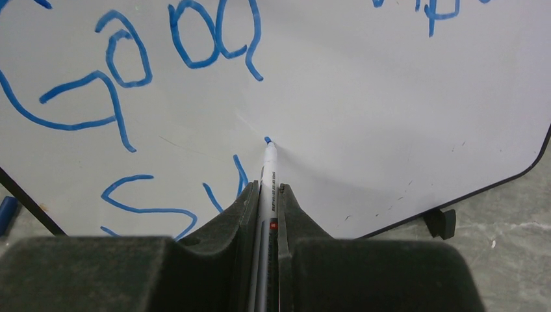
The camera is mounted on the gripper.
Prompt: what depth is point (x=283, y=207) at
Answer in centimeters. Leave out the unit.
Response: 10.6

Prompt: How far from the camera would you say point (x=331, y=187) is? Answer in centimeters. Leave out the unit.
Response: 22.6

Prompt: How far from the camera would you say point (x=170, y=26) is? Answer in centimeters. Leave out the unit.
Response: 14.1

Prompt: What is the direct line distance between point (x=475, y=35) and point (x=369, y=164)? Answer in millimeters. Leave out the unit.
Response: 121

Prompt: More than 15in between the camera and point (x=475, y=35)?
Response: No

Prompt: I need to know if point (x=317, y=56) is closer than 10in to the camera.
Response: Yes

